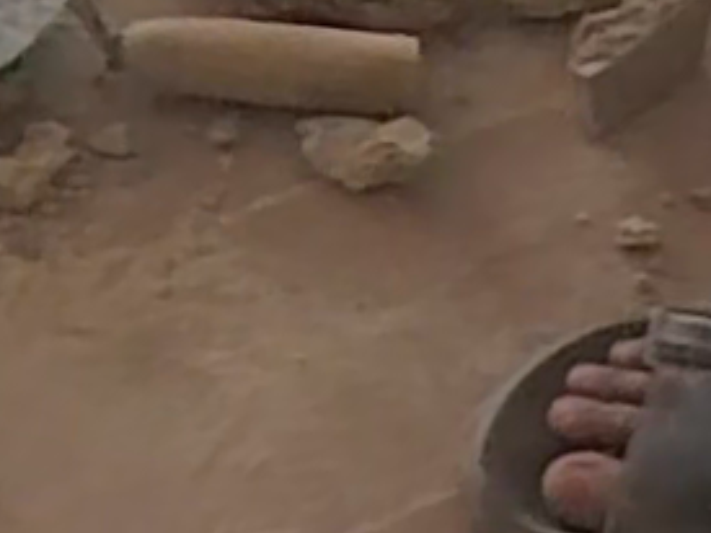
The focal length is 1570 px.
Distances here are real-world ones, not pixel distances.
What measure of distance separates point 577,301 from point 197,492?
6.94 inches

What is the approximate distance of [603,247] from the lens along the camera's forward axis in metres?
0.663

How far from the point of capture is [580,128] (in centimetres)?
68.1

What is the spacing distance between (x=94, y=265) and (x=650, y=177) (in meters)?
0.237

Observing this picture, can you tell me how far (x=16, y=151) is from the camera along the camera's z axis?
64.8cm

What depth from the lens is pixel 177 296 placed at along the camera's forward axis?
0.637 m

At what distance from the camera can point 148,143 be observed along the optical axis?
0.668 meters

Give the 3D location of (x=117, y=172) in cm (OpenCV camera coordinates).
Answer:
(-10.1, -4.0, 66.2)

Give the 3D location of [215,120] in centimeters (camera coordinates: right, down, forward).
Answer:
(-6.0, -6.3, 67.2)

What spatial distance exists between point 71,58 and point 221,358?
5.82 inches

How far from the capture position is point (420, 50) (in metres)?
0.680

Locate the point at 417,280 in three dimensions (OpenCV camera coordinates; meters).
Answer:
(0.025, 0.006, 0.644)

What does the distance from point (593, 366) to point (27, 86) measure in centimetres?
25.4

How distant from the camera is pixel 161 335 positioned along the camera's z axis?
0.629 metres

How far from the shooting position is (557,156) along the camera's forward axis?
0.678m

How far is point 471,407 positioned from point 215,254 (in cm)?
12.3

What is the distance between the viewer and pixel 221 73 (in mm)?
674

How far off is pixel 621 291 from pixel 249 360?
157mm
